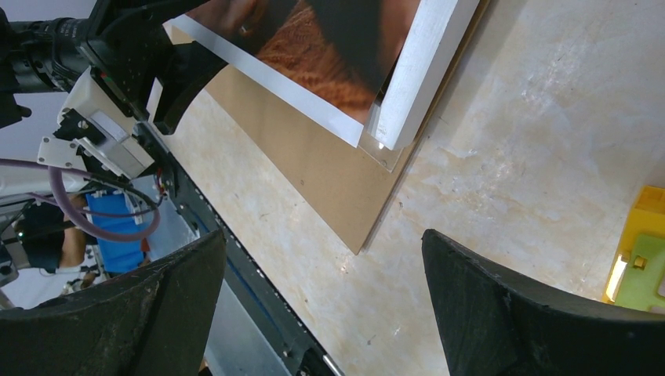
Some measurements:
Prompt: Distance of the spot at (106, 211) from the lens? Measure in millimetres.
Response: Roughly 1024mm from the viewpoint.

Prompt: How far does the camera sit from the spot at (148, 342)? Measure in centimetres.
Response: Maybe 8.4cm.

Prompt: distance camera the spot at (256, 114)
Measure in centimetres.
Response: The spot at (256, 114) sits about 36.7cm away.

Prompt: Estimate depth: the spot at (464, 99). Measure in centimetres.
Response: Close to 19.7cm.

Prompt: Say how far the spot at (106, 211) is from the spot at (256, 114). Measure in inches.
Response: Around 35.7in.

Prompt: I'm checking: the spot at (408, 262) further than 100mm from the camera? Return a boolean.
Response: true

